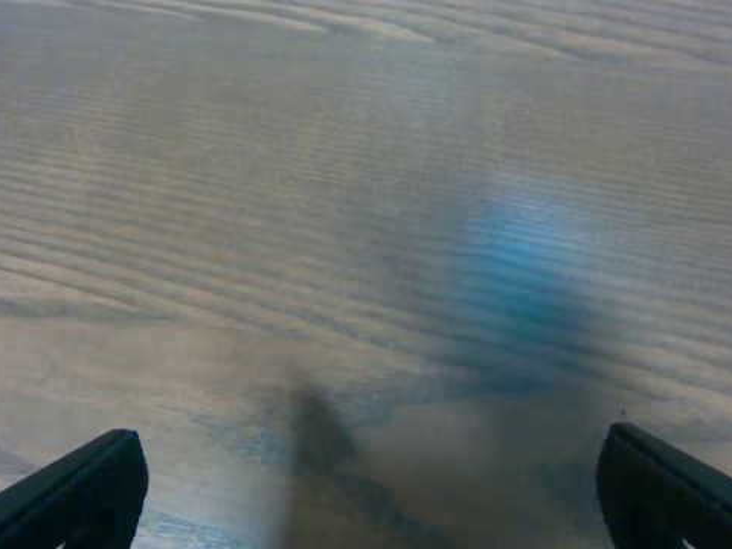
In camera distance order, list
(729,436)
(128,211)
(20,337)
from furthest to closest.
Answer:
1. (128,211)
2. (20,337)
3. (729,436)

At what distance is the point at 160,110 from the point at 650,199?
238 mm

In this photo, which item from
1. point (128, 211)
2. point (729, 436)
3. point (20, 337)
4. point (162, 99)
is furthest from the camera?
point (162, 99)

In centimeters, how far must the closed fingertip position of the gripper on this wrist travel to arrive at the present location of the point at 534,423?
10.2

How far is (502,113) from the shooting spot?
244 millimetres

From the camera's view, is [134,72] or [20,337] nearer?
[20,337]

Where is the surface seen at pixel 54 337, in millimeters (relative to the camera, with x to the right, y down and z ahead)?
(-124, 25, 194)

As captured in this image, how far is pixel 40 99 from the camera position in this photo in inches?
10.12

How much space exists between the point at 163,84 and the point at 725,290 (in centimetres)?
27.9

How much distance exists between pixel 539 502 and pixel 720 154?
0.594 ft

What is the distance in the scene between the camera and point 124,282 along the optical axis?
205mm

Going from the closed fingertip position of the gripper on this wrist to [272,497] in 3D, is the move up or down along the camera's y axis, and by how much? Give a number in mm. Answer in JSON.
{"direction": "down", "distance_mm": 41}

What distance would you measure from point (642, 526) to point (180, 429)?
14.7cm

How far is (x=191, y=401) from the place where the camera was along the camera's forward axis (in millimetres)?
181

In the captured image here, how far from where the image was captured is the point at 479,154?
232mm

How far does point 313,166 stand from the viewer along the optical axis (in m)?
0.231

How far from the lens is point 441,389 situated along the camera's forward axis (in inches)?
7.12

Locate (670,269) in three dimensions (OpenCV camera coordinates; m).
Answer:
(0.124, -0.002, 0.201)

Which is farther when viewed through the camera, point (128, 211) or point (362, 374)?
point (128, 211)

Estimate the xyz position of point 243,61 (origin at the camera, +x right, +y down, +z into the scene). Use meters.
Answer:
(-0.067, -0.115, 0.266)

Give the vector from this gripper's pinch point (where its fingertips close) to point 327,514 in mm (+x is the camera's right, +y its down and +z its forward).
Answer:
(-11, 45, 67)

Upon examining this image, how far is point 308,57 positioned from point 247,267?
5.13 inches

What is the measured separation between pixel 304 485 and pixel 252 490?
0.058 ft

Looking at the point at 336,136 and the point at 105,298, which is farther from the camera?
the point at 336,136

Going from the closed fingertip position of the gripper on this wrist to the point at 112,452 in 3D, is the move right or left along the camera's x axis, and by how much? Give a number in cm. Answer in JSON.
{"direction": "left", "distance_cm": 4.1}

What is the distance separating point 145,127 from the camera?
246 millimetres

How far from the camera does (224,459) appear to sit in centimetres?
17.1
